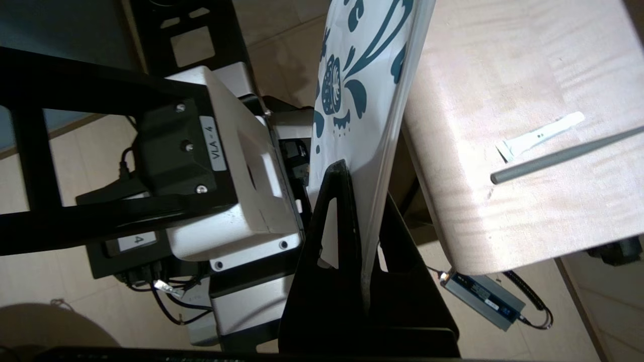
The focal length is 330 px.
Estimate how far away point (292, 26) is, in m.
1.160
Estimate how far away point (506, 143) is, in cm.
29.0
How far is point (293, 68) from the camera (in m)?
1.147
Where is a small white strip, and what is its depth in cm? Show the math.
Location: (541, 134)
Endpoints: (500, 154), (582, 113)
Apparent size = √((582 − 500)² + (154 − 113)²) = 92 px
Real size ≈ 7.6 cm
Depth = focal length × real size ÷ apparent size = 330 × 7.6 ÷ 92 = 27.3 cm
